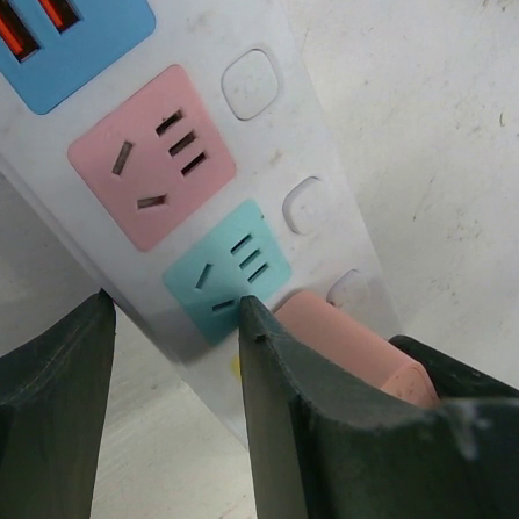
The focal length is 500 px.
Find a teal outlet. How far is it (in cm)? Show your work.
Position in the image: (232, 266)
Endpoints: (186, 313), (272, 235)
Apparent size = sqrt((272 - 186)^2 + (313 - 235)^2) = 116 px
Physical size ≈ 3.3 cm
Depth = focal length * physical size / apparent size = 500 * 3.3 / 116 = 14.2 cm
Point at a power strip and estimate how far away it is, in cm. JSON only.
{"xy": [113, 69], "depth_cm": 10.7}
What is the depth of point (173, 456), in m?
0.203
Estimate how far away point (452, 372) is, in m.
0.136
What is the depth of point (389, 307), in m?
0.188
